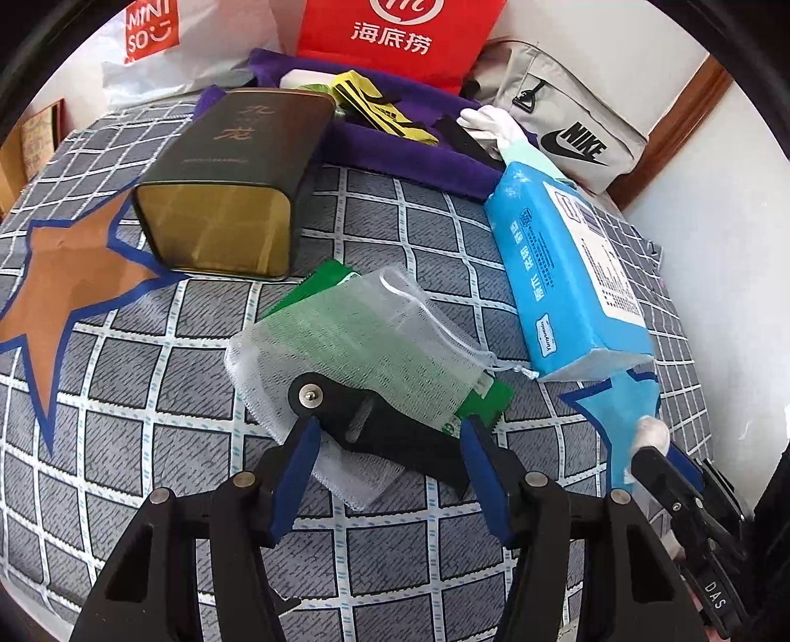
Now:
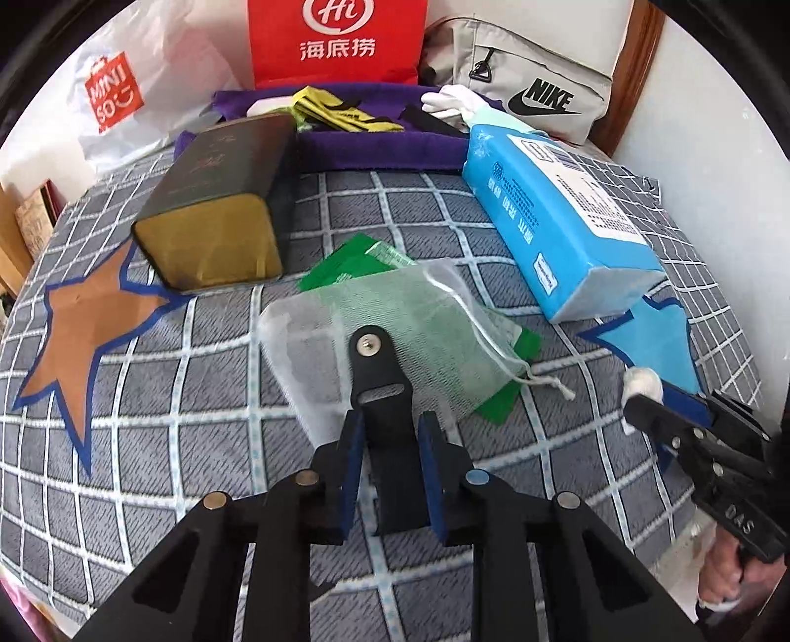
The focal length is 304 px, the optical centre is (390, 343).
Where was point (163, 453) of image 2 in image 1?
[135, 450]
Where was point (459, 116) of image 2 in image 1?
[494, 142]
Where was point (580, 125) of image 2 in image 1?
[603, 176]
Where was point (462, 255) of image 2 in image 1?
[469, 294]
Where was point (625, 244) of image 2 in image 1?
[628, 326]
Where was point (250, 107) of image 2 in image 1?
[285, 74]
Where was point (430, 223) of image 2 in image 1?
[444, 252]
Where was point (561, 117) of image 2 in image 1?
[588, 165]
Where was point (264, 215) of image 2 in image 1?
[285, 213]
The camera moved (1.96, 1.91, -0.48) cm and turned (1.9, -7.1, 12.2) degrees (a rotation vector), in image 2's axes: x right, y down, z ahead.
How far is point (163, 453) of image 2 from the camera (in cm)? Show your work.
Match in image 1: (135, 450)
Lens distortion: too large to triangulate
Estimated depth: about 10.6 cm
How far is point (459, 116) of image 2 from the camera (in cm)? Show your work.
Match in image 1: (494, 142)
Lens distortion: too large to triangulate
Estimated depth: about 26.2 cm
